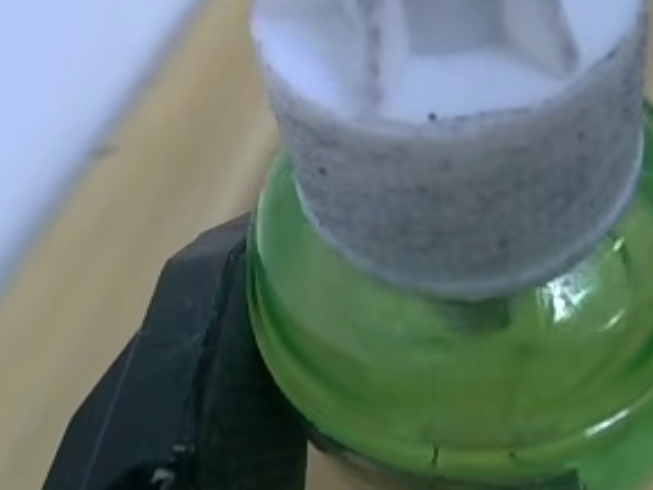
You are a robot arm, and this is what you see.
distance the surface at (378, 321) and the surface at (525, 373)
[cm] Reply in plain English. From the surface at (378, 321) to the surface at (525, 373) it is 1.2cm.
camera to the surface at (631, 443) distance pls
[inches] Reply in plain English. From where the picture was taken, the surface at (631, 443) is about 2.8in away.
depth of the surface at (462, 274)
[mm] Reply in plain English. From the viewpoint of this photo, the surface at (462, 274) is 62mm away.
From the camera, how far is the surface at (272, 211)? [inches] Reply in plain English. The camera sees the surface at (272, 211) at a depth of 3.0in.
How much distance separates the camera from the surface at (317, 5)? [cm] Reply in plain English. Relative to the camera, the surface at (317, 5) sits at a depth of 5.9cm.
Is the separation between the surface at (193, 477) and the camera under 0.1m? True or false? true
